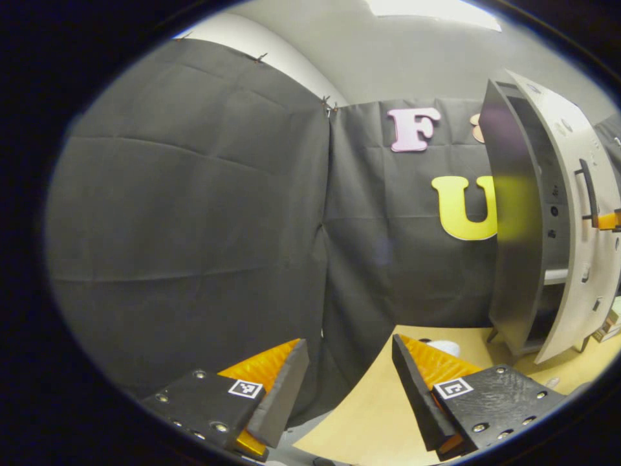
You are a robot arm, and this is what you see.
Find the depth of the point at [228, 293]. 621 millimeters
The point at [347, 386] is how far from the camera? 1030 millimeters
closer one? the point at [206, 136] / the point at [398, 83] the point at [206, 136]
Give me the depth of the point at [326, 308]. 1058 millimeters
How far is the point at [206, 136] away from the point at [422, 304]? 1190 millimeters
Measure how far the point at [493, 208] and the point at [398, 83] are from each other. 2345 millimeters
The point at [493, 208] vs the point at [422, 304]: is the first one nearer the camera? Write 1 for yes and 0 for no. 1
